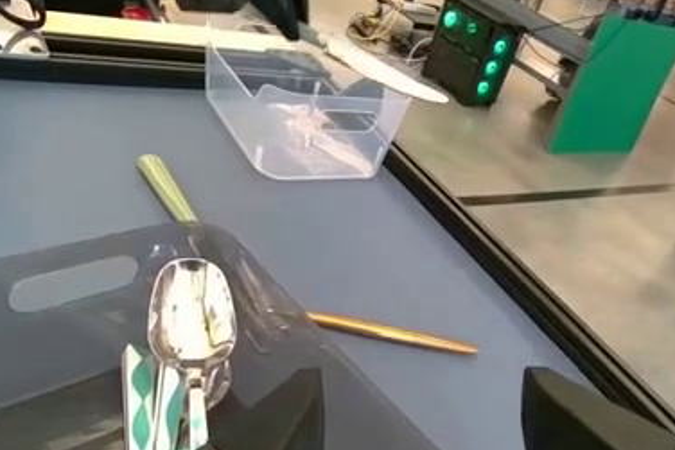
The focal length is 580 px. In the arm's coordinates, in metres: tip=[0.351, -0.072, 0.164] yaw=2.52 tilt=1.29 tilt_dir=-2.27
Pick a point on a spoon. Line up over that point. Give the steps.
Spoon: pixel (192, 328)
Spot straight below the gripper: below the image
Error right in the image ≈ -0.062 m
Error up in the image ≈ 0.130 m
Image right, in the arm's axes = (cos(yaw), sin(yaw)) = (cos(2.52), sin(2.52)) = (-0.813, 0.582)
Image up, in the arm's axes = (-sin(yaw), cos(yaw)) = (-0.582, -0.813)
Move = error right × image right + error up × image up = -0.062 × (-0.813, 0.582) + 0.130 × (-0.582, -0.813) = (-0.025, -0.142) m
Target = tip + move = (0.351, -0.072) + (-0.025, -0.142) = (0.326, -0.214) m
Length of the move = √((-0.025)² + (-0.142)²) = 0.144 m
Lined up before moving (within 0.02 m)? 0.144 ≥ 0.02, so no
